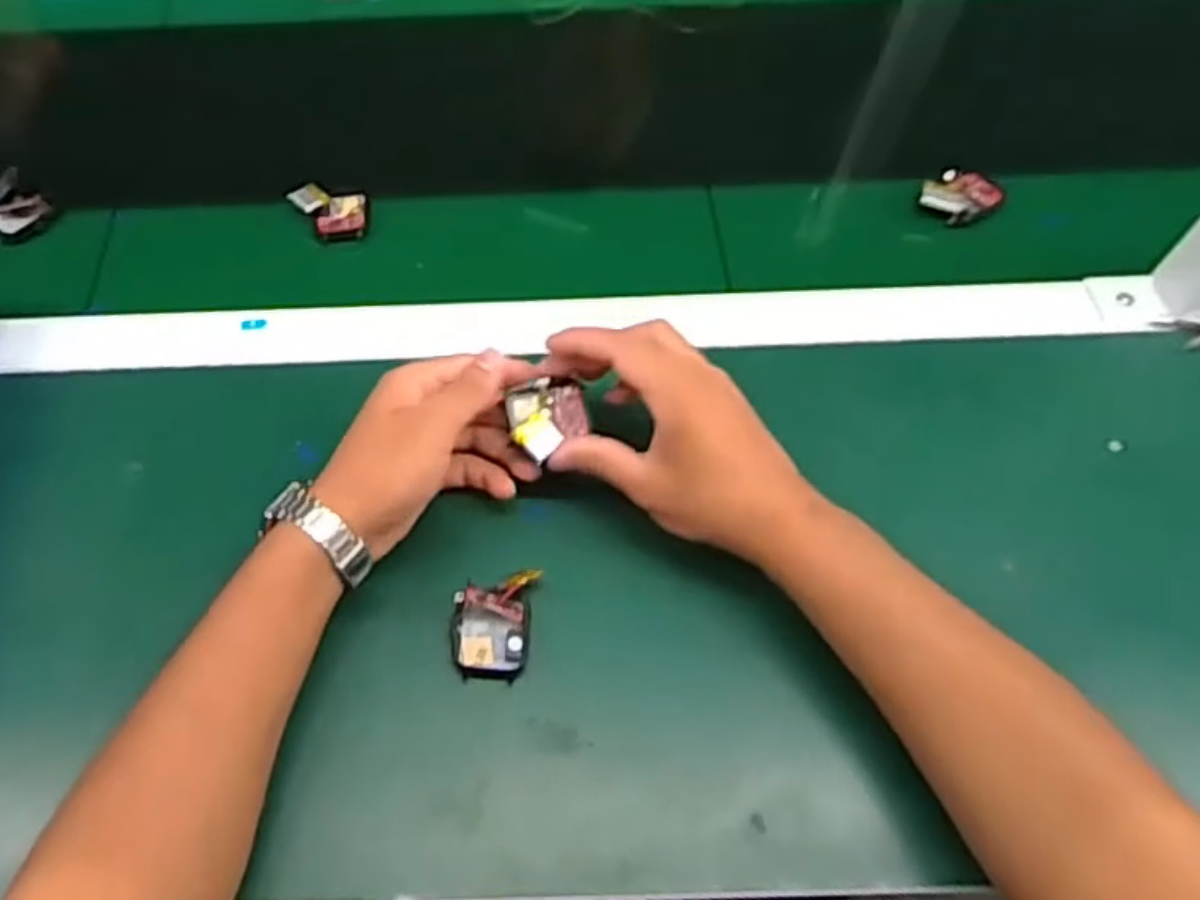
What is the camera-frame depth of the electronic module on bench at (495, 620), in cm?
46.4
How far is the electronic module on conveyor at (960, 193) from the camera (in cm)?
61.3
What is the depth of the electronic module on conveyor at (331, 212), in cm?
61.9
